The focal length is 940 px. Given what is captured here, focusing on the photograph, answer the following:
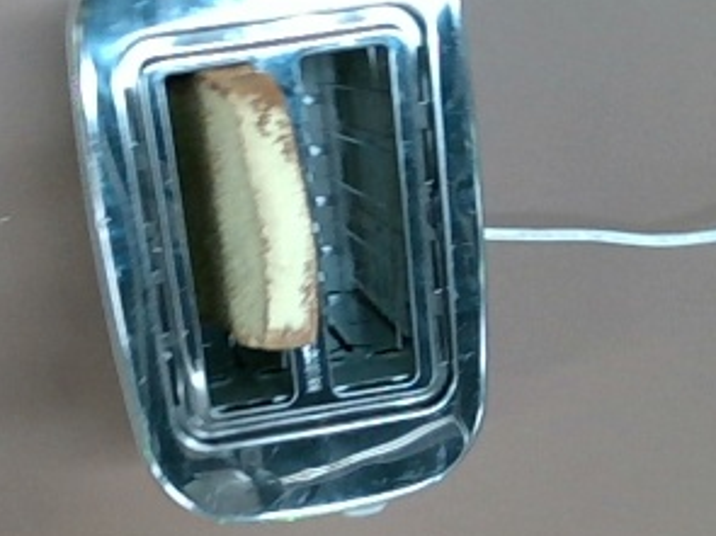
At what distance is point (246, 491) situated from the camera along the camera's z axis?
0.39m

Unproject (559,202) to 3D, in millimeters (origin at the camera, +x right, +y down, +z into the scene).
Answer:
(119, -39, 589)

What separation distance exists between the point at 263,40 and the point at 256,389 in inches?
5.65

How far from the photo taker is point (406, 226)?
39.0 centimetres

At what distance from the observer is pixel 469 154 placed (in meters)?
0.39

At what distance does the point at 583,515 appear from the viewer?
64.5 centimetres

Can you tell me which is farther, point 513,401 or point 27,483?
point 513,401

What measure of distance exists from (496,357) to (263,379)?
9.51 inches

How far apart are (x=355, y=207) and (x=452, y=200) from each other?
7.5cm

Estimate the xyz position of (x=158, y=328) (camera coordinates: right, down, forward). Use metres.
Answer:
(-0.079, 0.024, 0.364)

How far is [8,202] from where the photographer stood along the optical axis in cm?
51.0

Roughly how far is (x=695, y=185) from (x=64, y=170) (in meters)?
0.38

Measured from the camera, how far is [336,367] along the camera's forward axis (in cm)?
40.9

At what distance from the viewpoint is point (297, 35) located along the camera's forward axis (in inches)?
13.78

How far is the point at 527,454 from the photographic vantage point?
0.62 metres

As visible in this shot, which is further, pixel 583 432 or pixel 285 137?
pixel 583 432

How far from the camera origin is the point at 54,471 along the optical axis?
0.55m

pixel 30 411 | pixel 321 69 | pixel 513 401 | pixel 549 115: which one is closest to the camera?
pixel 321 69

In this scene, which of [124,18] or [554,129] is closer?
[124,18]

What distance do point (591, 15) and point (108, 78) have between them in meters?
0.33

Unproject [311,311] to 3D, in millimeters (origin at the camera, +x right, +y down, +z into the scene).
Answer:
(-18, 17, 364)

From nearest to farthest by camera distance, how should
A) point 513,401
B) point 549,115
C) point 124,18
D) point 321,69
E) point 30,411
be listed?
1. point 124,18
2. point 321,69
3. point 30,411
4. point 549,115
5. point 513,401

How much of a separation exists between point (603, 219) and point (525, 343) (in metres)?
0.09
